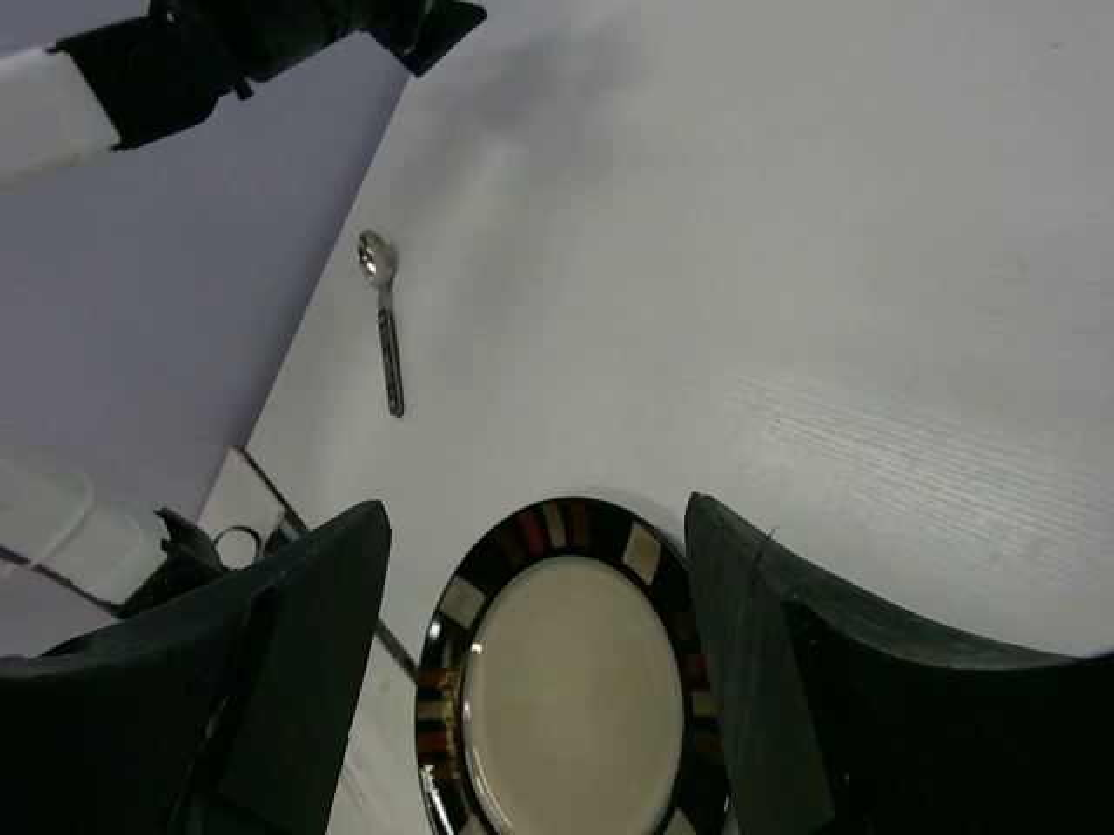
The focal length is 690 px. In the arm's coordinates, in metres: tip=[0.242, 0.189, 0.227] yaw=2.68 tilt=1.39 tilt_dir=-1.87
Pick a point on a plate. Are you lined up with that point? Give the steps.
Plate: at (566, 712)
Going straight down, the gripper lands at: (873, 625)
Offset right in the image ≈ -0.169 m
Offset up in the image ≈ -0.026 m
Image right, in the arm's axes = (cos(yaw), sin(yaw)) = (cos(2.68), sin(2.68)) = (-0.895, 0.445)
Image up, in the arm's axes = (-sin(yaw), cos(yaw)) = (-0.445, -0.895)
Move = offset right * image right + offset up * image up = -0.169 * (-0.895, 0.445) + (-0.026) * (-0.445, -0.895) = (0.163, -0.052) m
New position = tip + move = (0.242, 0.189) + (0.163, -0.052) = (0.405, 0.137) m
Length of the move = sqrt(0.163^2 + (-0.052)^2) = 0.171 m
Lined up (within 0.02 m)? 0.171 >= 0.02, so no
